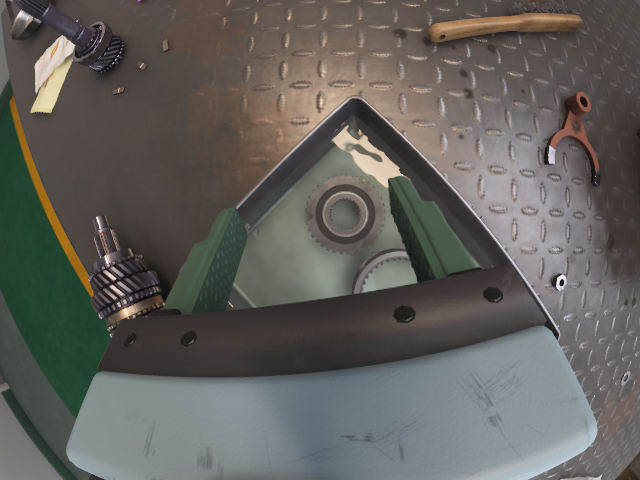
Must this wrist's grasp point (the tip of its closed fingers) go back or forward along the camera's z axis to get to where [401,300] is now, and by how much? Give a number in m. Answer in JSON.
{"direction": "back", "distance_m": 0.090}

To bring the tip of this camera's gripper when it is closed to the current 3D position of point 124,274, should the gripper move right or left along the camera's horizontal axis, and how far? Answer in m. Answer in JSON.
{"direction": "left", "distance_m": 0.178}

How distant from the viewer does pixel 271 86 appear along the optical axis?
0.274 metres

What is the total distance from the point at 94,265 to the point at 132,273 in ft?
0.141

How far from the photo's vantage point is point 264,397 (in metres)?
0.048

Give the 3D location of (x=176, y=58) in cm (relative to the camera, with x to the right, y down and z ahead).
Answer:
(-17.3, -21.9, 28.1)

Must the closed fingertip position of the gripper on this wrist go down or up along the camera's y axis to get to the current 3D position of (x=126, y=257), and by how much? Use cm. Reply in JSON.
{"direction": "down", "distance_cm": 3.3}

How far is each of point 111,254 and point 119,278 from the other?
0.025 meters

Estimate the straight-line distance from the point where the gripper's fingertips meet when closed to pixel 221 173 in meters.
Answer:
0.168

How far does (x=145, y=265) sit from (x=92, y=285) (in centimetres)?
6.0

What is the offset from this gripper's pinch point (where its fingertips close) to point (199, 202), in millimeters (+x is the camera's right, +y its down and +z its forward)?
(-120, -22, 132)

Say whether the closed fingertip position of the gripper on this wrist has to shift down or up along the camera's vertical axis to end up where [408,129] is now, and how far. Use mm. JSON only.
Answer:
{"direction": "up", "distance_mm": 91}

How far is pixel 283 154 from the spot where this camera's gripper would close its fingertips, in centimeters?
14.3

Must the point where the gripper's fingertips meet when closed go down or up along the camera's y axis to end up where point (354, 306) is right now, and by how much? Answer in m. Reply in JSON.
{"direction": "down", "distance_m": 0.031}

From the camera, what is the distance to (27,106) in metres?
0.310

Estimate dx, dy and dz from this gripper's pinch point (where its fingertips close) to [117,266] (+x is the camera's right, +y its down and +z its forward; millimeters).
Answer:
(-183, 41, 76)

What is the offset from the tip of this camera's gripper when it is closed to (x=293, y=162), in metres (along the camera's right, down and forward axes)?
(-0.016, -0.041, 0.061)

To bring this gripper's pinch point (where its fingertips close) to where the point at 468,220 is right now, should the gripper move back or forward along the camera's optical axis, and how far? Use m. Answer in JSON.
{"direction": "forward", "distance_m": 0.049}

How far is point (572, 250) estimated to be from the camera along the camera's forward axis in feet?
0.827

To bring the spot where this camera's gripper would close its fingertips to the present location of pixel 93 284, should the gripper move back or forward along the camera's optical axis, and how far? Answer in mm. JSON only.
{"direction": "forward", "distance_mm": 67}
